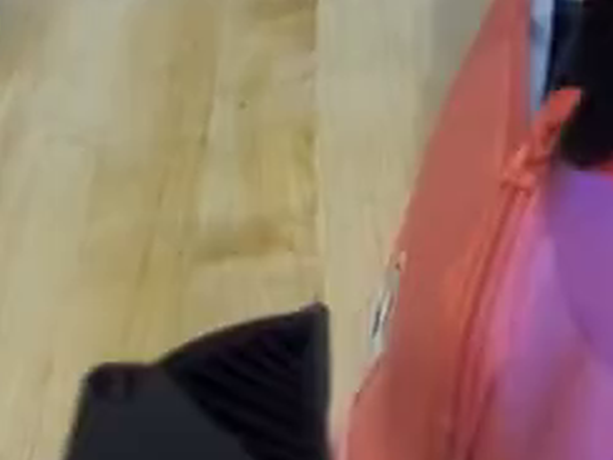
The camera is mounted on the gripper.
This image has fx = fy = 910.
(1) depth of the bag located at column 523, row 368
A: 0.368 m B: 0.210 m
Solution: B
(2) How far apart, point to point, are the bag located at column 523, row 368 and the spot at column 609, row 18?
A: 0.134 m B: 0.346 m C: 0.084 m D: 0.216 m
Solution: C
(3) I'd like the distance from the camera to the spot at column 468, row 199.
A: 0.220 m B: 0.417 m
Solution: A
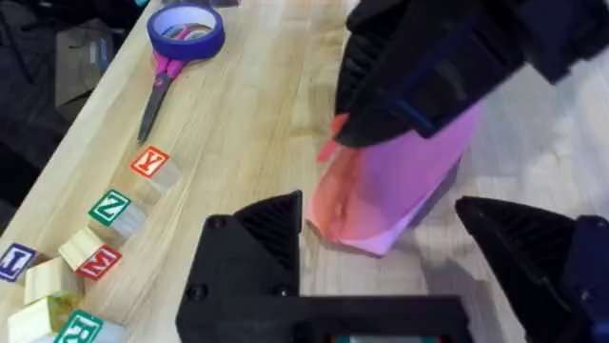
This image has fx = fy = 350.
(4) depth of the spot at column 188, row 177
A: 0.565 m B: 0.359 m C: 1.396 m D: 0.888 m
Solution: B
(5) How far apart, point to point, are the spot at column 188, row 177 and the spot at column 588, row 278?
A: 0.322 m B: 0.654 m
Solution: A
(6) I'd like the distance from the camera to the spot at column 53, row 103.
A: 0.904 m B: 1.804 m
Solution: B
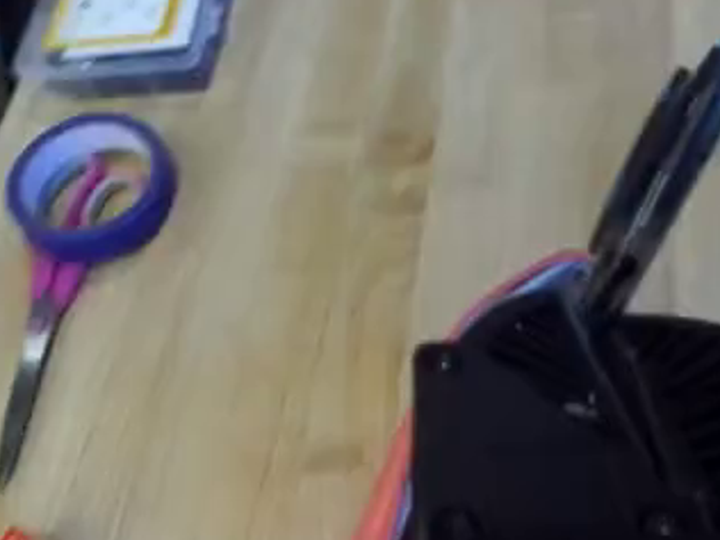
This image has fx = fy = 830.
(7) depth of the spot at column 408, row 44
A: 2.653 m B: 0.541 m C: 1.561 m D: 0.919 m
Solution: B
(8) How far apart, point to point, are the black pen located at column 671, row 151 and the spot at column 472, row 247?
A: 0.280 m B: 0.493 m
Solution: A
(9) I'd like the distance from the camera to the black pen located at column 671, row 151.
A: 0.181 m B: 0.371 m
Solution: A
